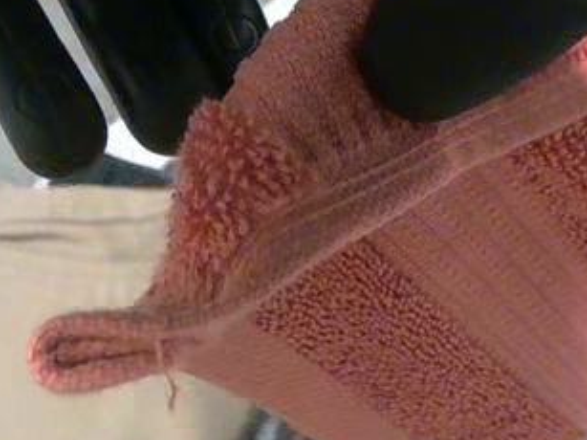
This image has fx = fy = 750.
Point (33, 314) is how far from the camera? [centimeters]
Looks like 30.8 centimeters.
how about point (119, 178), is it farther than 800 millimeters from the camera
No
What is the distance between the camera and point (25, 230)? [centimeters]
Point (25, 230) sits about 33.6 centimeters away.
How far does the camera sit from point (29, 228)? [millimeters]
337 millimeters from the camera.
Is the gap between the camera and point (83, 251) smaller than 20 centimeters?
No
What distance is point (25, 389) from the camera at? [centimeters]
Close to 28.8 centimeters.
